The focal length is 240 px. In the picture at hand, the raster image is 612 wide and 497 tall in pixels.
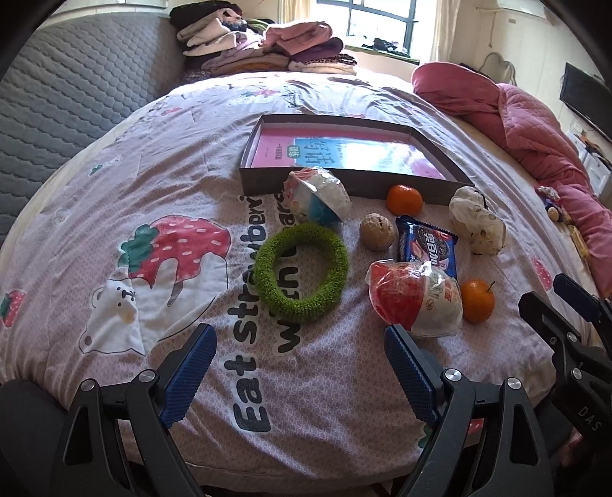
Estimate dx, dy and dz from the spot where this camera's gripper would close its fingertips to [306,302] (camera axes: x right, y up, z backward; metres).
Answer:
(0.003, 0.008, -0.027)

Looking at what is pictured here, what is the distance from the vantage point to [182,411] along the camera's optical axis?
67 mm

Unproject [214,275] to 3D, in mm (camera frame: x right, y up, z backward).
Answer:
(-71, -11, -182)

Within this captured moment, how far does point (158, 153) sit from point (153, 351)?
1.141 ft

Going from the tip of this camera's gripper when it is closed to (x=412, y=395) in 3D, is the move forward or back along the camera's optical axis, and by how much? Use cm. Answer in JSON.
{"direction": "back", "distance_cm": 5.6}

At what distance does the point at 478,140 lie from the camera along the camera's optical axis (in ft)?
1.715

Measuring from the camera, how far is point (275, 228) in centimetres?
21.6

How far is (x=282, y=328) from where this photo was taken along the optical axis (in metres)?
0.163

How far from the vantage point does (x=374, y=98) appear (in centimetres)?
58.2

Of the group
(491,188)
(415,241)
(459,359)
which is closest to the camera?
(459,359)

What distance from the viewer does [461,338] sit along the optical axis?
15.5 centimetres

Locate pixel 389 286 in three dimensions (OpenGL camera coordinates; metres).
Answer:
(0.056, -0.016, -0.144)

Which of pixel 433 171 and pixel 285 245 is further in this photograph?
pixel 433 171

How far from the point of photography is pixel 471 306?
16.0 cm

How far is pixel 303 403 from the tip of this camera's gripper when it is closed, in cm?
5.5

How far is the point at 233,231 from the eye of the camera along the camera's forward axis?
0.211 meters

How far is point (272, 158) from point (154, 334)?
0.264 metres

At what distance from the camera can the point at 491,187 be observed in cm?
30.5

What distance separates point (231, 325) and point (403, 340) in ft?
0.379

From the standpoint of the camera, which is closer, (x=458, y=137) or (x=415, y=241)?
(x=415, y=241)

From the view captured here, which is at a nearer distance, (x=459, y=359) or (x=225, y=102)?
(x=459, y=359)

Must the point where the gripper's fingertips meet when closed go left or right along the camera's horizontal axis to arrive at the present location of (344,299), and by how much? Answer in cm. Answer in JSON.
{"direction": "right", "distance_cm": 3.2}

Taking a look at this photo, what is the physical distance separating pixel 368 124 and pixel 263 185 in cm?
29.0

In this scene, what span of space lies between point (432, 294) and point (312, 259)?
10.2 cm

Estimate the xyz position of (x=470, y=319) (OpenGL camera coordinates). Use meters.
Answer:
(0.145, -0.049, -0.163)

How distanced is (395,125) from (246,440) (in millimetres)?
520

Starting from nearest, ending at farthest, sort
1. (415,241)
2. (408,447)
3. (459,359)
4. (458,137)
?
(408,447) → (459,359) → (415,241) → (458,137)
